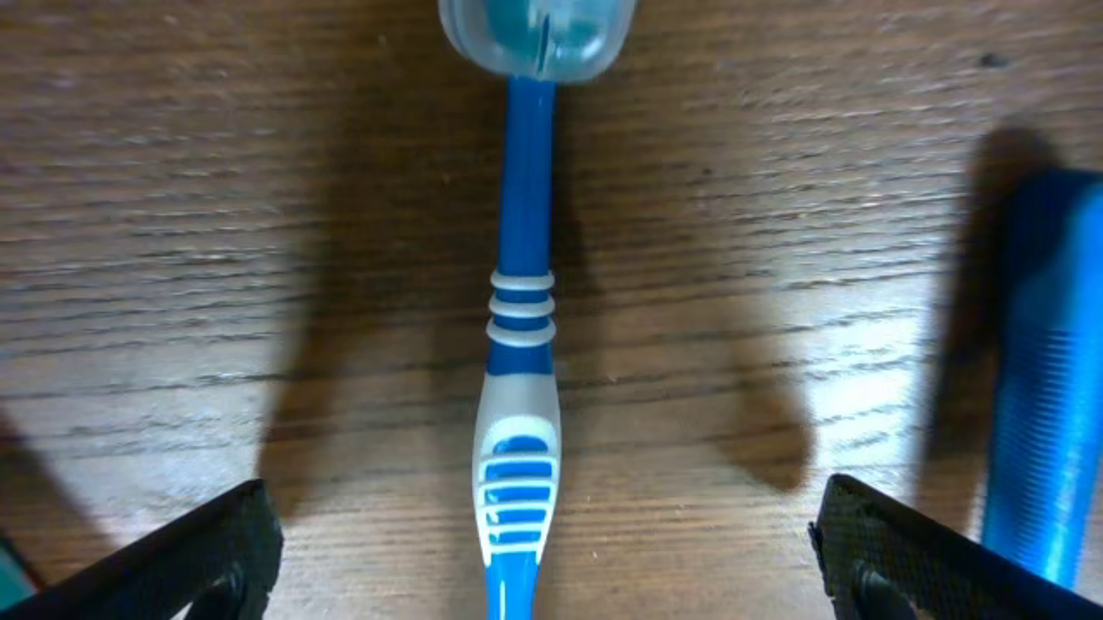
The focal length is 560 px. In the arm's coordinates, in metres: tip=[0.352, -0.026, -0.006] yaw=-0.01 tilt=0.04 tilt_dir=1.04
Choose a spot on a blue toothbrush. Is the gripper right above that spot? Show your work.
Blue toothbrush: at (1046, 436)
Where the gripper would land: (546, 509)
Gap right in the image ~ 0.073 m
Gap up in the image ~ 0.020 m
Image right, in the arm's axes = (cos(yaw), sin(yaw)) = (cos(-0.01), sin(-0.01)) = (1.000, -0.010)
Image up, in the arm's axes = (-sin(yaw), cos(yaw)) = (0.010, 1.000)
Move = gap right * image right + gap up * image up = 0.073 * (1.000, -0.010) + 0.020 * (0.010, 1.000) = (0.073, 0.019) m
Goal = tip + move = (0.352, -0.026) + (0.073, 0.019) = (0.425, -0.007) m
Length of the move = sqrt(0.073**2 + 0.019**2) = 0.075 m
Lined up (within 0.02 m)? 0.075 >= 0.02, so no
